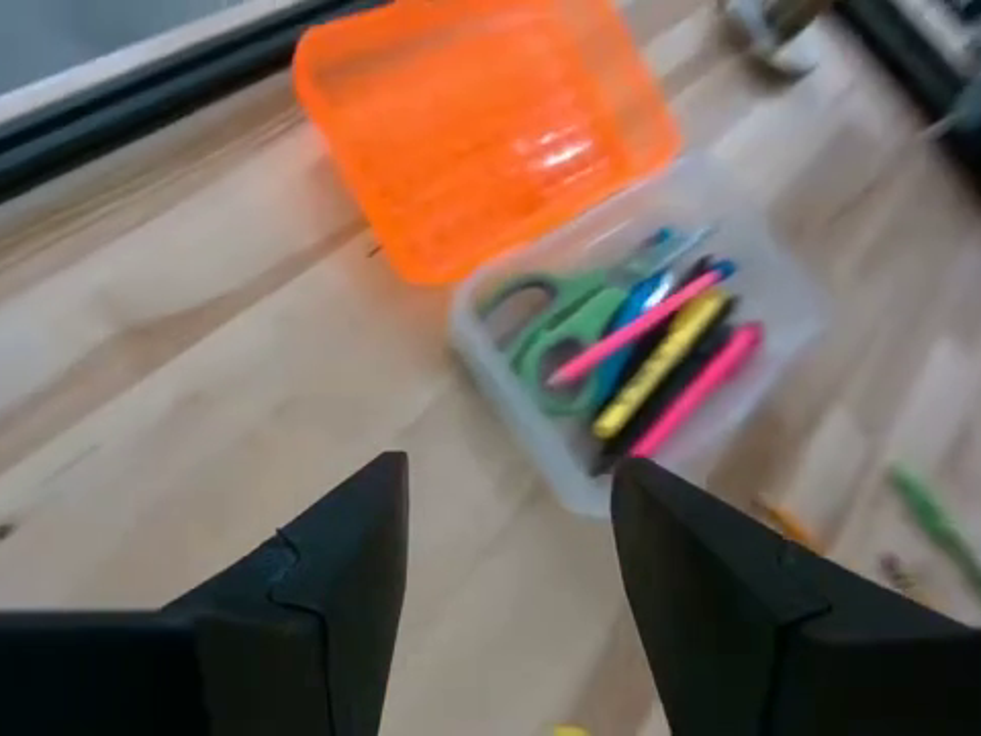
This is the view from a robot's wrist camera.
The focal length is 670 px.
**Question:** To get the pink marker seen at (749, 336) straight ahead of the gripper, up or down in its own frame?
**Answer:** Down

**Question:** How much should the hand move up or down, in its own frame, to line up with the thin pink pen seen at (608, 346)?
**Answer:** Down: 0.046 meters

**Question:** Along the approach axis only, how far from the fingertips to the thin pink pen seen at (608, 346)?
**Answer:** 0.224 meters

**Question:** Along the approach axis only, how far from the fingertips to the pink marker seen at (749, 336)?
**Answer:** 0.286 meters

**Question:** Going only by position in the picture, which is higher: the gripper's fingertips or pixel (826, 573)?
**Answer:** The gripper's fingertips

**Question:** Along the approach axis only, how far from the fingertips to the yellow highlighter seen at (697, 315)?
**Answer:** 0.271 meters

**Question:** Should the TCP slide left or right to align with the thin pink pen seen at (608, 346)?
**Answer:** Right

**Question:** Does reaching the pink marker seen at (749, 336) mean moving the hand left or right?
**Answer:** Right

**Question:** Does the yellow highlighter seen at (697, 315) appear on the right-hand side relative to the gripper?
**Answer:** Yes

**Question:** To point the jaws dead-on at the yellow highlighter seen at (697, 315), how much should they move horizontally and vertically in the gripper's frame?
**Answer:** Right: 0.125 meters and down: 0.043 meters

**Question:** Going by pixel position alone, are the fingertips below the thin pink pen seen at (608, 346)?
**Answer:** Yes

